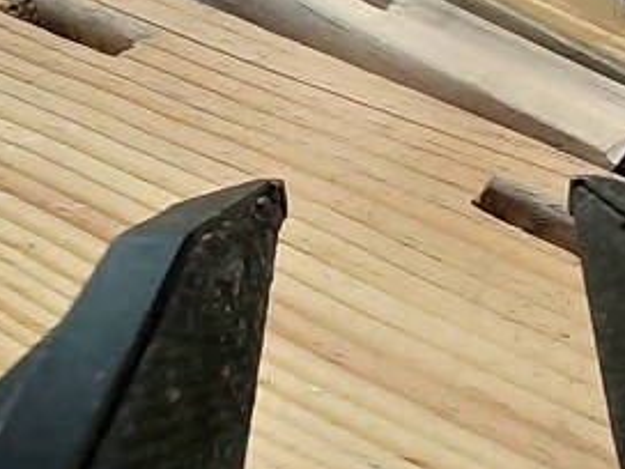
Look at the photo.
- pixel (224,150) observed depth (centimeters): 17.4
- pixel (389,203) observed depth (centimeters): 16.8
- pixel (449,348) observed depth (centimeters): 14.5
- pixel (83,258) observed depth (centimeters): 15.3
